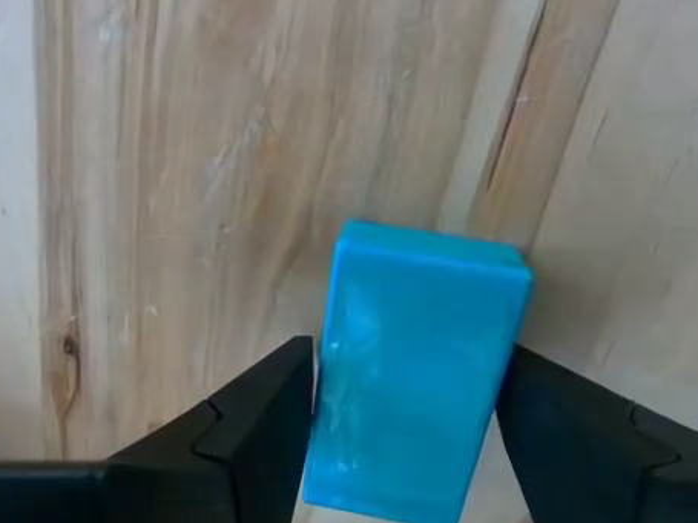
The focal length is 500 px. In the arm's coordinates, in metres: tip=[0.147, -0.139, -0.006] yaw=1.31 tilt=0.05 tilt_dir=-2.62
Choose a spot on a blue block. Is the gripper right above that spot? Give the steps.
Blue block: at (430, 289)
Where the gripper would land: (401, 363)
Gap right in the picture ≈ 0.003 m
Gap up in the picture ≈ 0.024 m
Picture right, in the arm's axes = (cos(yaw), sin(yaw)) = (cos(1.31), sin(1.31)) = (0.258, 0.966)
Picture up, in the arm's axes = (-sin(yaw), cos(yaw)) = (-0.966, 0.258)
Move = gap right · picture right + gap up · picture up = 0.003 · (0.258, 0.966) + 0.024 · (-0.966, 0.258) = (-0.022, 0.009) m
Goal = tip + move = (0.147, -0.139) + (-0.022, 0.009) = (0.125, -0.130) m
Length of the move = √((-0.022)² + 0.009²) = 0.024 m
Lined up (within 0.02 m)? 0.024 ≥ 0.02, so no
